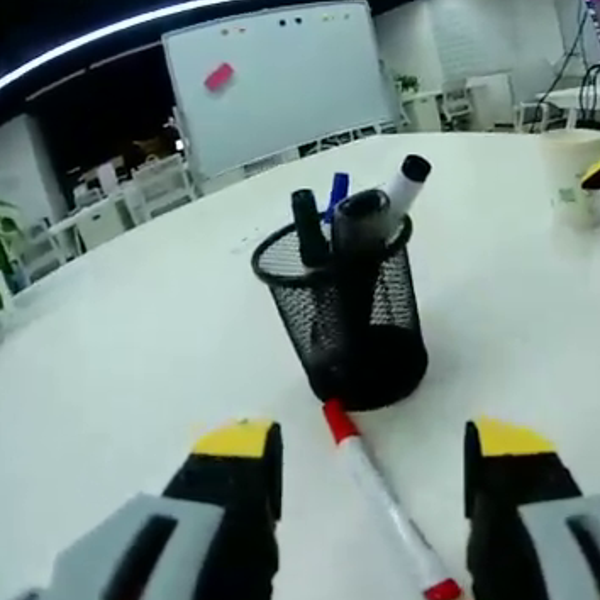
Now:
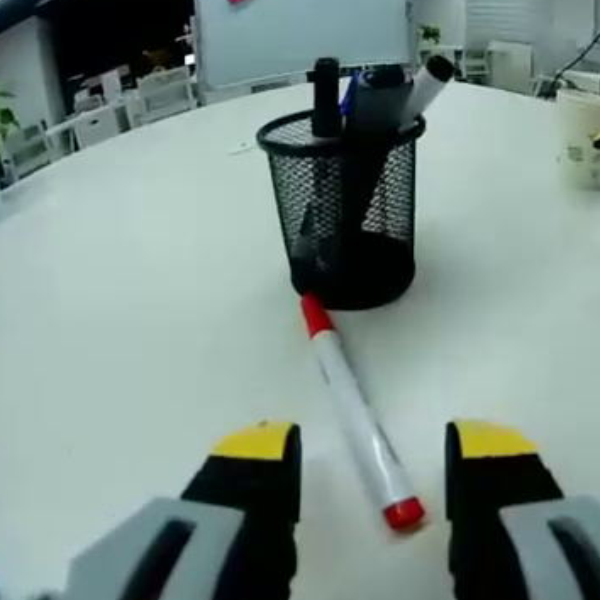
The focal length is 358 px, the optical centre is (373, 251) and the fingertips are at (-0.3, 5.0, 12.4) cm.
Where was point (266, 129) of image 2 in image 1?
[260, 251]
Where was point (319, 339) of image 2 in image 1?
[345, 446]
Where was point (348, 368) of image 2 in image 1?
[376, 470]
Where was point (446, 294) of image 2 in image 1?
[462, 373]
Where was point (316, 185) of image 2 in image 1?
[316, 308]
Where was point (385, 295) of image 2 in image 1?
[403, 388]
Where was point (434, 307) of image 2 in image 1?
[452, 389]
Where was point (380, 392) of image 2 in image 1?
[409, 487]
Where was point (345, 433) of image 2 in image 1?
[380, 528]
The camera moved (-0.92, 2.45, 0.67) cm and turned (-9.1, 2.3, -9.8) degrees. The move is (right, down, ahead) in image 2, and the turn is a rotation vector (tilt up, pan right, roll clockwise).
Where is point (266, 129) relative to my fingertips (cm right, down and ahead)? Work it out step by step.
Match in image 1: (260, 251)
Lens distortion: too large to triangulate
Depth ~ 18.8 cm
Right of the camera ~ -6.0 cm
Down from the camera ~ -6.9 cm
Offset = (right, down, depth) - fingertips = (-6.0, -6.9, 18.8) - (-0.3, 5.0, 12.4) = (-5.7, -11.9, 6.4) cm
Between the fingers? no
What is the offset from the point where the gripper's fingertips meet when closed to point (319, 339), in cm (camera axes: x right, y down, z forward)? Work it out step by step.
Match in image 1: (345, 446)
Lens distortion: too large to triangulate
Depth ~ 16.9 cm
Right of the camera ~ -2.6 cm
Down from the camera ~ 4.3 cm
Offset = (right, down, depth) - fingertips = (-2.6, 4.3, 16.9) - (-0.3, 5.0, 12.4) = (-2.3, -0.7, 4.5) cm
Between the fingers? no
